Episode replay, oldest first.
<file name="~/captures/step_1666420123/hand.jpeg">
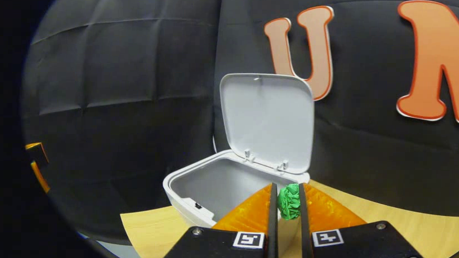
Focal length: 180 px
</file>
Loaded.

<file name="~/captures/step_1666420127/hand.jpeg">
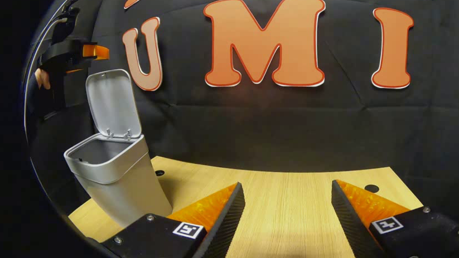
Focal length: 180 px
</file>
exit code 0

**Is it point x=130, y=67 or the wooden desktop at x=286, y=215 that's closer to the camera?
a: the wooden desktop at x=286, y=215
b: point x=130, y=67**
a

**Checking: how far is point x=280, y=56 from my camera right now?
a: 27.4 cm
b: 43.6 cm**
b

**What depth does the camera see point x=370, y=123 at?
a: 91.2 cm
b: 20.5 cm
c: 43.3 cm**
c

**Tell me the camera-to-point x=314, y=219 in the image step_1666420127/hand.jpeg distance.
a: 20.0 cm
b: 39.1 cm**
b

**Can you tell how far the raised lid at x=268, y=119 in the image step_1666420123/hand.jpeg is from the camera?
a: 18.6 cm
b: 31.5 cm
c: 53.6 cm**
b

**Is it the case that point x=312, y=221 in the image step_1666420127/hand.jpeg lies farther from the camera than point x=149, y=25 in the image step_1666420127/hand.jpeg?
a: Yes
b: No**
b

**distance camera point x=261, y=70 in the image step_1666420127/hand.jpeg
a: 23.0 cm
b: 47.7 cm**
b

